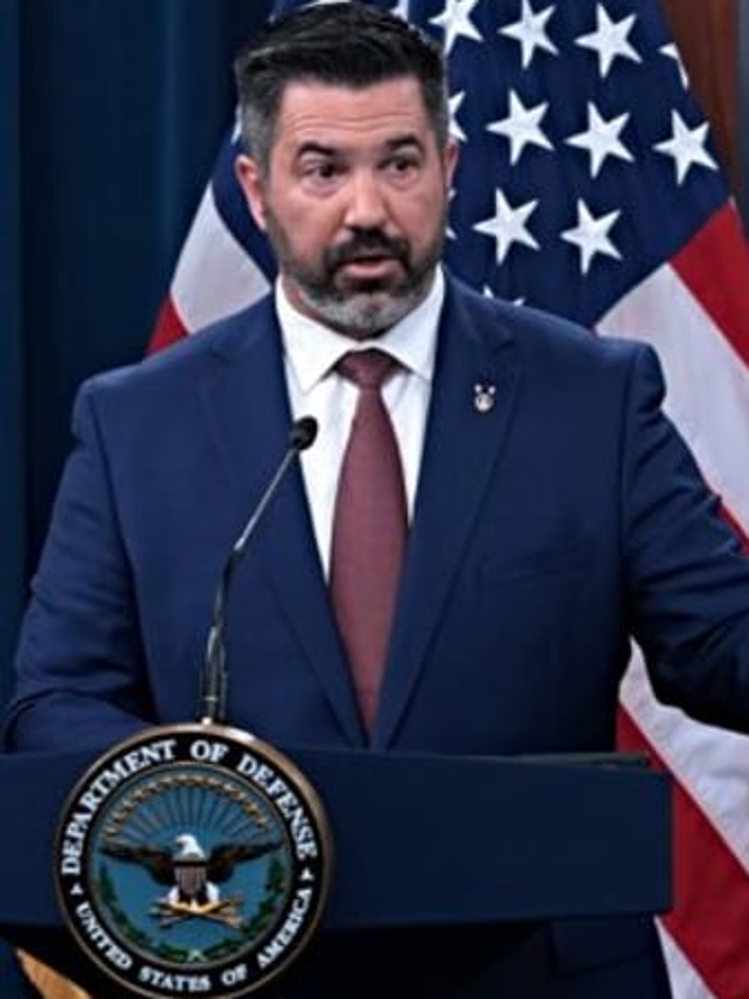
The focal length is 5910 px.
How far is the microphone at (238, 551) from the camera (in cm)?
404.3
